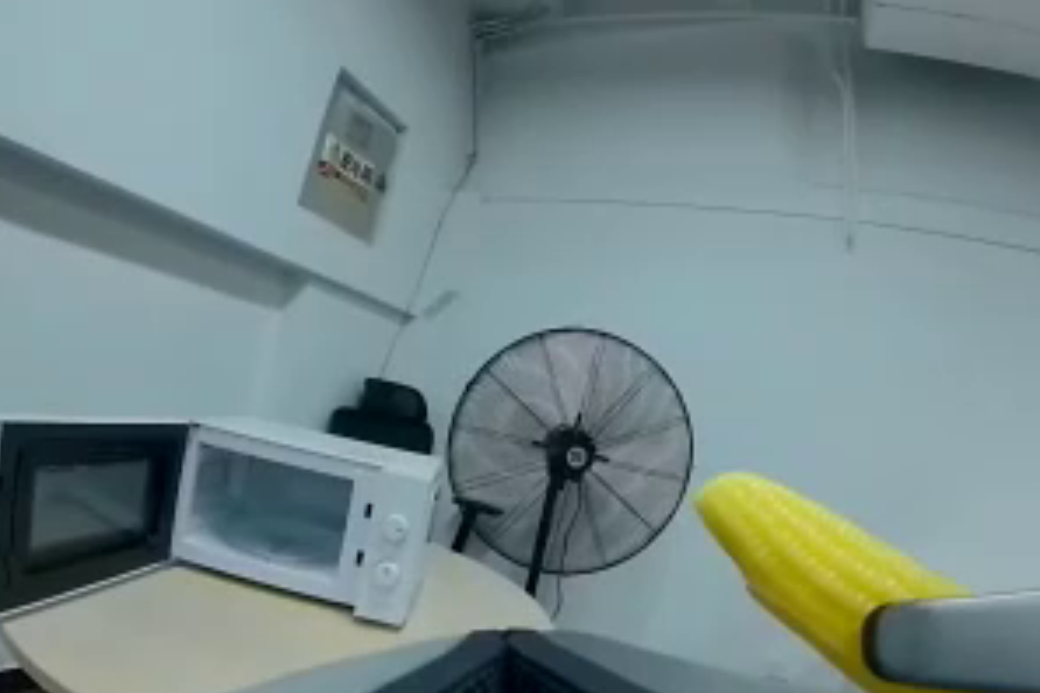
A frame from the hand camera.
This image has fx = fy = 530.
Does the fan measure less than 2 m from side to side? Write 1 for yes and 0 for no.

1

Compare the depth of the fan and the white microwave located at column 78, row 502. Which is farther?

the fan

